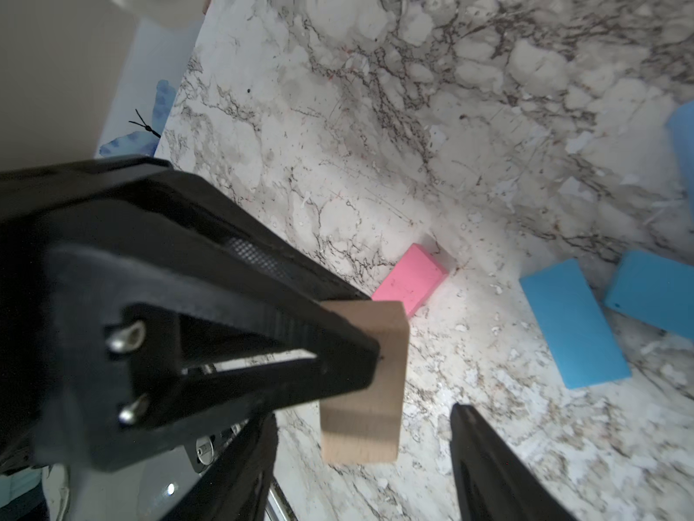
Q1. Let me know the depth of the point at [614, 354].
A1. From where the picture was taken, the point at [614, 354] is about 0.137 m away.

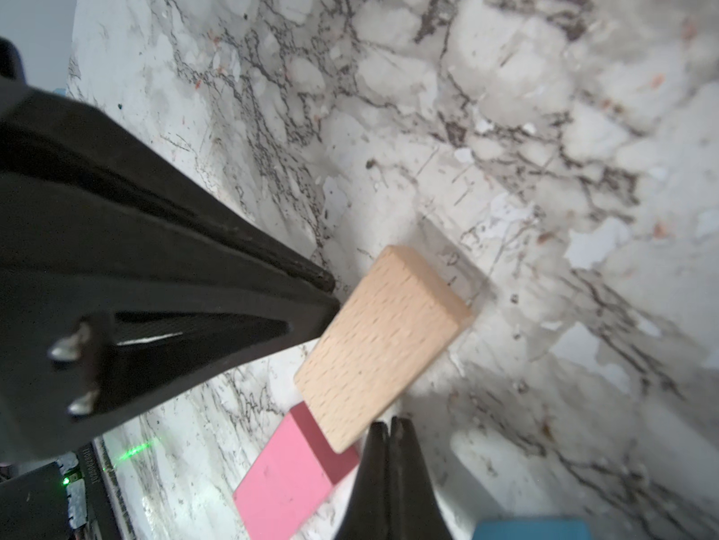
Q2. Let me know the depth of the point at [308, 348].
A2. From where the picture was taken, the point at [308, 348] is about 0.125 m away.

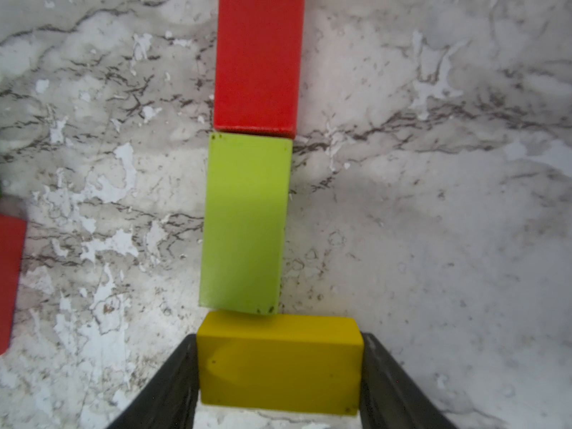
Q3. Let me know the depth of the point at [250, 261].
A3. From where the picture was taken, the point at [250, 261] is about 0.087 m away.

